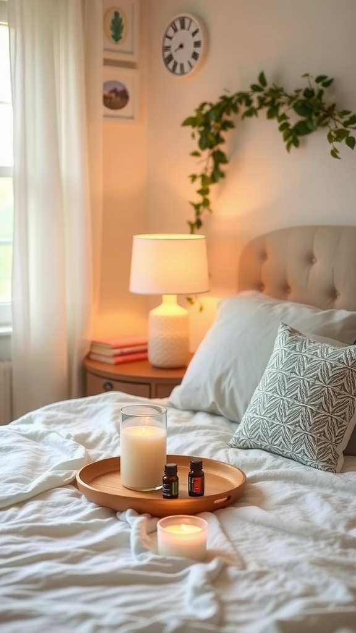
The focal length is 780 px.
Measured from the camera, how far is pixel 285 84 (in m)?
2.96

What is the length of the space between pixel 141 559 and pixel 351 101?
185cm

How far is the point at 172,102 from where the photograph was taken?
3.51 m

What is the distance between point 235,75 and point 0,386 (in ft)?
5.25

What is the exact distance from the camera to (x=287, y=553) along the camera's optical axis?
4.97 ft

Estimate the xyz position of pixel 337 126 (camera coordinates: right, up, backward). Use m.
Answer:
(0.56, 0.67, -2.76)

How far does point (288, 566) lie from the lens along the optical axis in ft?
4.78

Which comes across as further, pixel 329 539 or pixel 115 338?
pixel 115 338

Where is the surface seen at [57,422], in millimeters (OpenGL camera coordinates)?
(-369, -325, -2396)

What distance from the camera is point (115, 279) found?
3.66 meters

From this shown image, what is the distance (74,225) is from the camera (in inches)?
130

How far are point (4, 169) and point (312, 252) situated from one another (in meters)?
1.35

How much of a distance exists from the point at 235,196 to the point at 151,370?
0.80 m

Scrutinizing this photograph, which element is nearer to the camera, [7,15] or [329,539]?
[329,539]

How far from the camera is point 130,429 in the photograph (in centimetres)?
184

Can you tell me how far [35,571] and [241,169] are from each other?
2121 mm

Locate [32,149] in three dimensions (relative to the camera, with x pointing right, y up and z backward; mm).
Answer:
(-593, 679, -3184)

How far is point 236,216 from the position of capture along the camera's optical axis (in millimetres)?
3242

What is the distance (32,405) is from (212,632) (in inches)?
85.3

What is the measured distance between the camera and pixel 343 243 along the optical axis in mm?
2703

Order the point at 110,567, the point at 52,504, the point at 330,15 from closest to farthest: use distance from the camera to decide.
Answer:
the point at 110,567 → the point at 52,504 → the point at 330,15

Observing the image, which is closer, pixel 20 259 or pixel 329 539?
pixel 329 539

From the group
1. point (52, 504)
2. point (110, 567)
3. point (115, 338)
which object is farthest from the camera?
point (115, 338)
